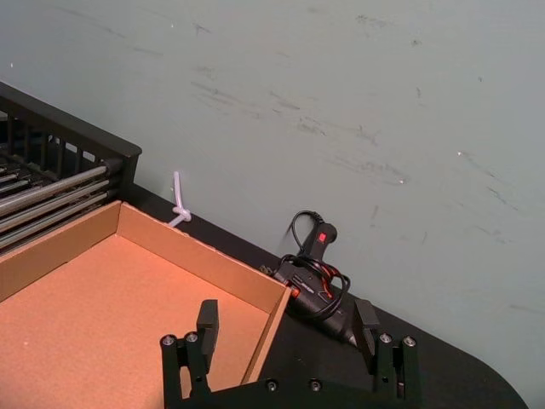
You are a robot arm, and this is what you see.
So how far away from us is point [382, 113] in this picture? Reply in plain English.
In camera coordinates, point [382, 113] has a depth of 35.3 cm.
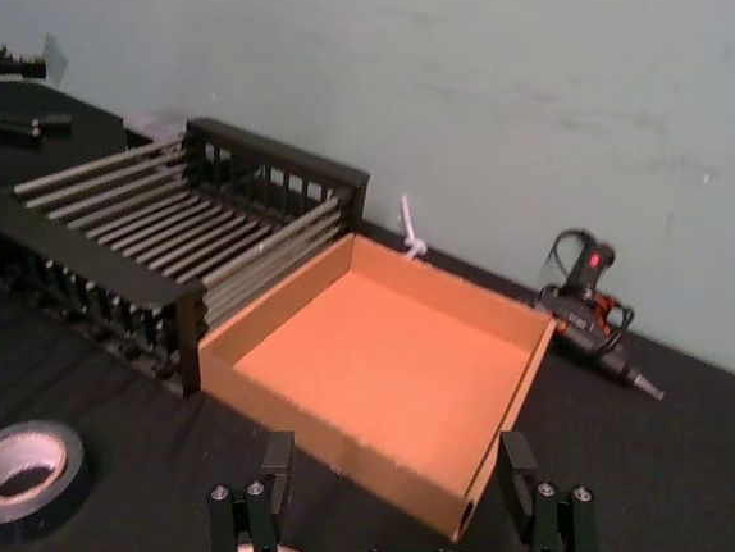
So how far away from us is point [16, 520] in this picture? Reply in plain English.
In camera coordinates, point [16, 520] has a depth of 24.3 cm.
